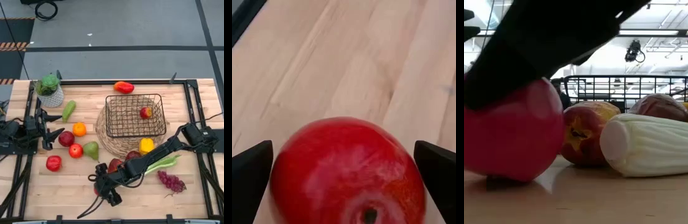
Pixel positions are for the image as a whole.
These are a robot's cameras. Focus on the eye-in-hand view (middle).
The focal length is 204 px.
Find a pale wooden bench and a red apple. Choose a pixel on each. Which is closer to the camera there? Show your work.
Pale wooden bench: at (379, 56), depth ~ 18.0 cm
Red apple: at (348, 171), depth ~ 7.2 cm
Depths: 7.2 < 18.0
Closer to the camera: red apple
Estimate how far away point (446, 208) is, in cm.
8.4
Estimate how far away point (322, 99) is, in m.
0.165
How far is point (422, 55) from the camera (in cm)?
18.2
